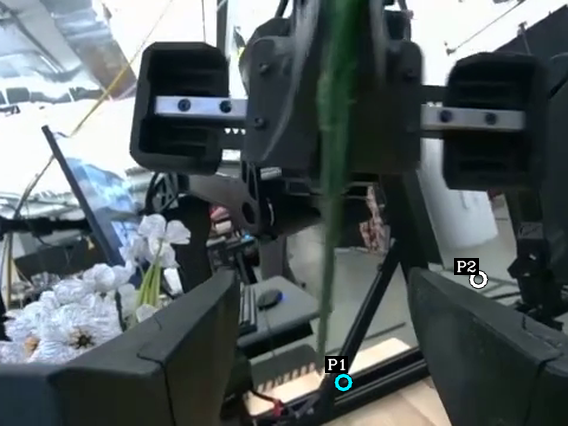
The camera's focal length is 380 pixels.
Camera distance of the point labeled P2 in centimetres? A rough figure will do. 331 cm
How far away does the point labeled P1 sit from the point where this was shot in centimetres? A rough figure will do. 65 cm
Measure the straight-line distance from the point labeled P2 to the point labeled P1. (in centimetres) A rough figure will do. 312 cm
